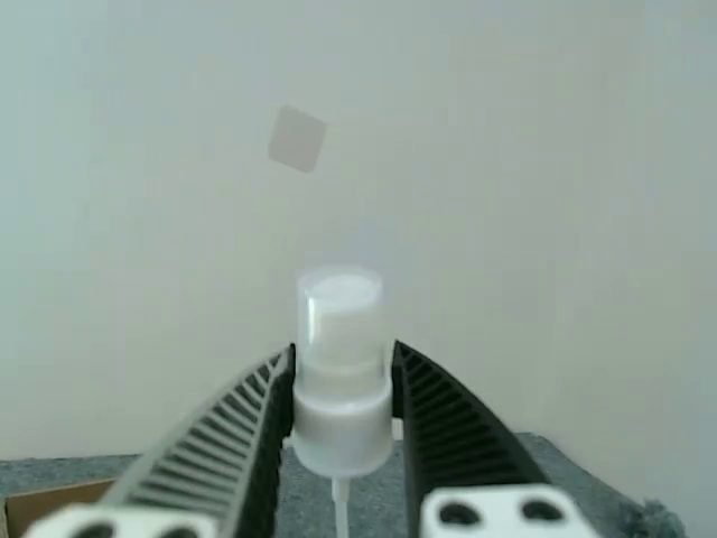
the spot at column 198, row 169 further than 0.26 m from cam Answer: yes
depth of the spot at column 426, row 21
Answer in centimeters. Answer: 54.6 cm
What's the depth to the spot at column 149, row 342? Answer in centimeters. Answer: 53.6 cm
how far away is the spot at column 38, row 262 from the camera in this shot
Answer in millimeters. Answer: 470 mm
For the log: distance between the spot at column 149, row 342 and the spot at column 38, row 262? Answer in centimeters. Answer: 13.0 cm
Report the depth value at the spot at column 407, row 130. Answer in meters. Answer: 0.592 m
